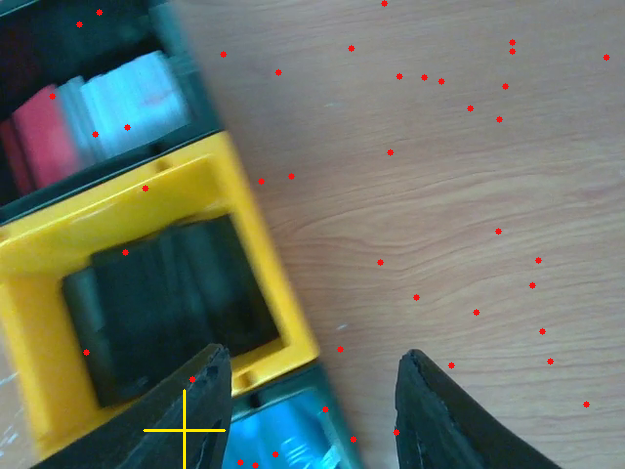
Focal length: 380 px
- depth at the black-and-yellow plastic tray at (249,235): 18.3 cm
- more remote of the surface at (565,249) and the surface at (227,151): the surface at (565,249)
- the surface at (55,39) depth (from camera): 23.3 cm
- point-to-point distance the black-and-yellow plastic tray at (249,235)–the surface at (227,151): 4.3 cm
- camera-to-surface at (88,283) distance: 24.5 cm
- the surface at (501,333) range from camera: 24.6 cm
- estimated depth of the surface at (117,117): 25.8 cm
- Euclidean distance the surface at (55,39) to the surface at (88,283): 15.3 cm
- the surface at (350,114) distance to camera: 27.0 cm
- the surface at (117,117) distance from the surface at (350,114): 15.9 cm
